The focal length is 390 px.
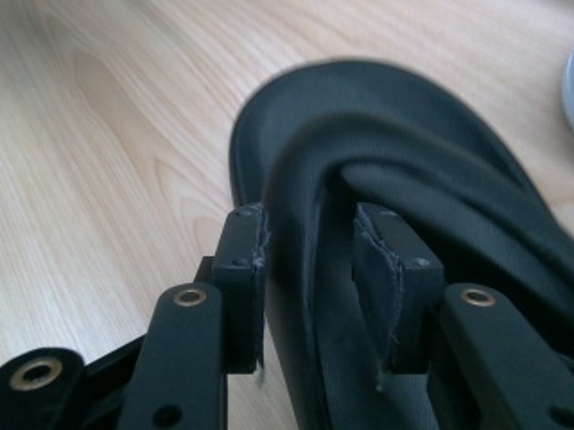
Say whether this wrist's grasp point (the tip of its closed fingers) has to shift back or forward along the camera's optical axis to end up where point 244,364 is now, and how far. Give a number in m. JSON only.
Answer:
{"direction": "back", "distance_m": 0.037}

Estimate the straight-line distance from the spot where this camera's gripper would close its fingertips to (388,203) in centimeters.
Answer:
4.3

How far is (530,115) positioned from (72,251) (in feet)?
0.760

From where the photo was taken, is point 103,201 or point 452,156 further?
point 103,201

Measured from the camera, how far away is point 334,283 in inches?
5.23

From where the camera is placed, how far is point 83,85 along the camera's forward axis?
25.2cm

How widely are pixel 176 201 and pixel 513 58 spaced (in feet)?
0.601

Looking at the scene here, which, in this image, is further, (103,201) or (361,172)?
(103,201)

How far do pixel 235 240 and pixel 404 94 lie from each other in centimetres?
13.8

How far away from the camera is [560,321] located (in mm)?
119

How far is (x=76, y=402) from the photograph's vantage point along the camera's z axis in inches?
2.11

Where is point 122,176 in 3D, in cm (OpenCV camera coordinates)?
(-9.0, -2.1, 21.2)

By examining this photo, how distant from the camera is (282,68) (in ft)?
0.729

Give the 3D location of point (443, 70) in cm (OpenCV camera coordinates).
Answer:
(8.0, -7.4, 20.0)

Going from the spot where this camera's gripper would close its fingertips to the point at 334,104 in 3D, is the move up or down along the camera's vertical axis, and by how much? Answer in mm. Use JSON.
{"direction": "up", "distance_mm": 58}

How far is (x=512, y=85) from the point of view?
0.188 m

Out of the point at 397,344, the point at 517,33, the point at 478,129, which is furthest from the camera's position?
the point at 517,33

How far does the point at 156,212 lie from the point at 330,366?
0.120 m

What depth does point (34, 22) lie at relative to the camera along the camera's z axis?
29.6cm

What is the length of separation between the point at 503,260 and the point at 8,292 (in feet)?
0.742

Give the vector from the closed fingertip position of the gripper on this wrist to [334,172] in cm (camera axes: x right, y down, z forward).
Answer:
(1.0, -2.1, 2.7)

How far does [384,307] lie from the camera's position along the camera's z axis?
3.13 inches

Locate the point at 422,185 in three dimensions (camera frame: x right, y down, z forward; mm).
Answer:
(49, -11, 142)

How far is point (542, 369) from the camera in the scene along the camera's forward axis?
53 mm

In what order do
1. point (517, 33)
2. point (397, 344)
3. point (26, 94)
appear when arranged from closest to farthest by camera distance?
point (397, 344), point (517, 33), point (26, 94)

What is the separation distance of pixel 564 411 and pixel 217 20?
266mm

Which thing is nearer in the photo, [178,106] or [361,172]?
[361,172]
